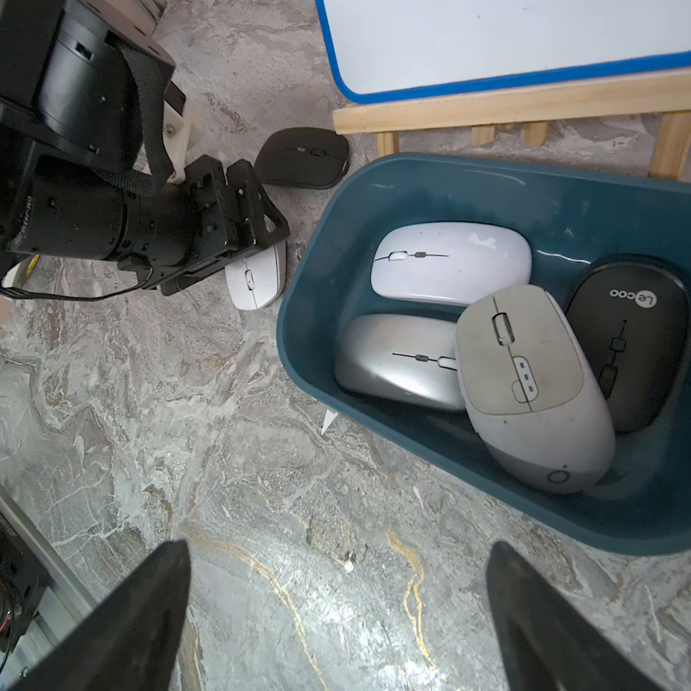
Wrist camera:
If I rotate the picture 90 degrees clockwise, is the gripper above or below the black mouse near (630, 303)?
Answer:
above
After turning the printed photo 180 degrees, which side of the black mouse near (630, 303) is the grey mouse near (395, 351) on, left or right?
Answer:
right
